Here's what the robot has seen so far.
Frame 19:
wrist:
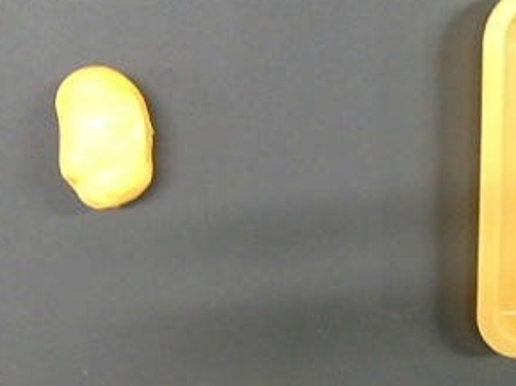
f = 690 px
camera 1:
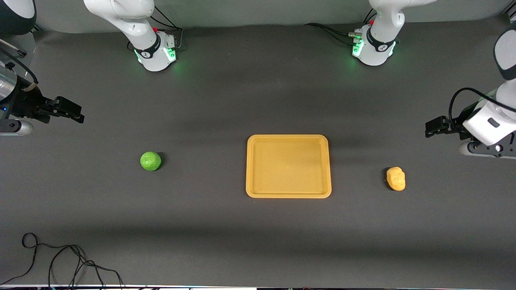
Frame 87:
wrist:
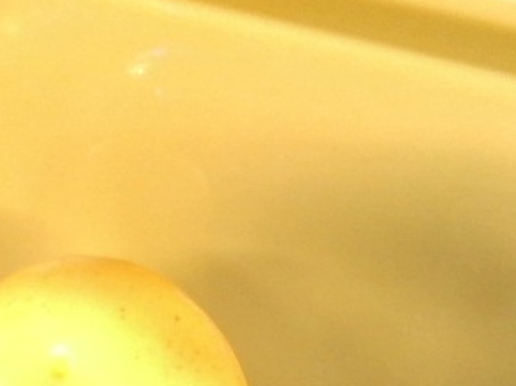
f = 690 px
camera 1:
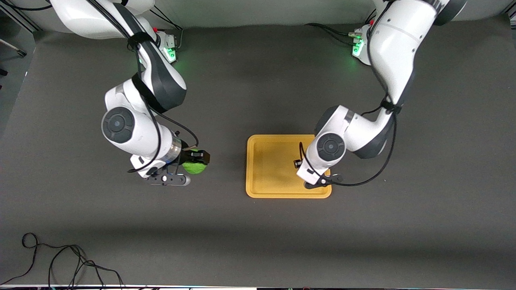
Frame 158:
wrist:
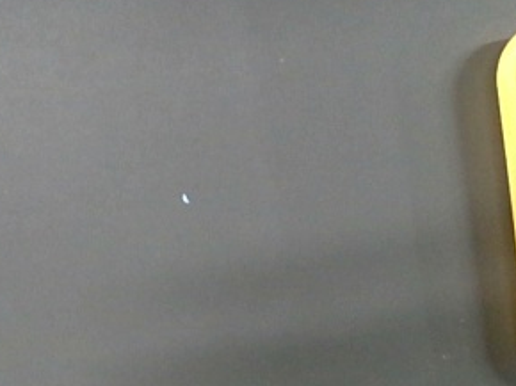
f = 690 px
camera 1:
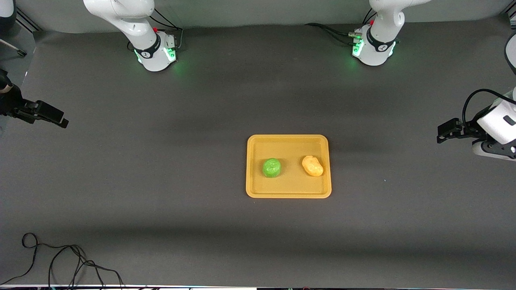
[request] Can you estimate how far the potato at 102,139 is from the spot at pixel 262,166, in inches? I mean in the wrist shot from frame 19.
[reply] roughly 5 inches
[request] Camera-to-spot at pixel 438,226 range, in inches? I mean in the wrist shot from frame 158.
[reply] About 21 inches.
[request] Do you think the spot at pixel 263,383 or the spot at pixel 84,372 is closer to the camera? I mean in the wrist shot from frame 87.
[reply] The nearer one is the spot at pixel 84,372.
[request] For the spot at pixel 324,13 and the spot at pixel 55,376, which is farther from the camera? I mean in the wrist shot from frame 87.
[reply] the spot at pixel 324,13
